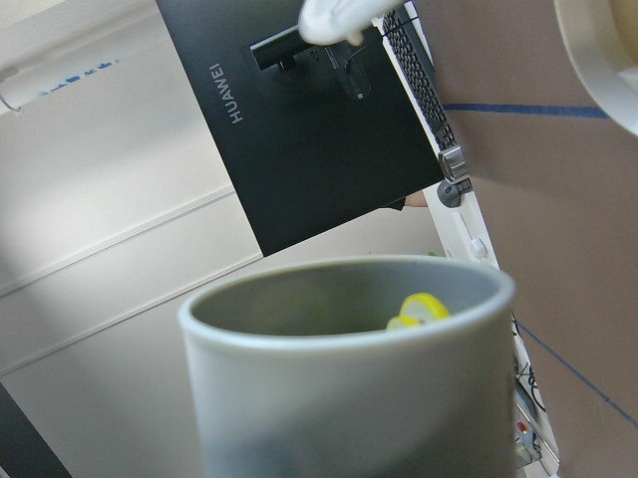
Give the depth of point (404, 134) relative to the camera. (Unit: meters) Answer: About 0.741 meters.
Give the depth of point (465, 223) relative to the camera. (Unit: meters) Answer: About 1.187 meters.
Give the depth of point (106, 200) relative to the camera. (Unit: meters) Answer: About 2.571 meters.
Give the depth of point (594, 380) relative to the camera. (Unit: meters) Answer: About 0.614 meters.
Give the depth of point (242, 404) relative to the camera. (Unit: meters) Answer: About 0.105 meters.
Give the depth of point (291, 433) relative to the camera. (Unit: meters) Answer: About 0.100 meters.
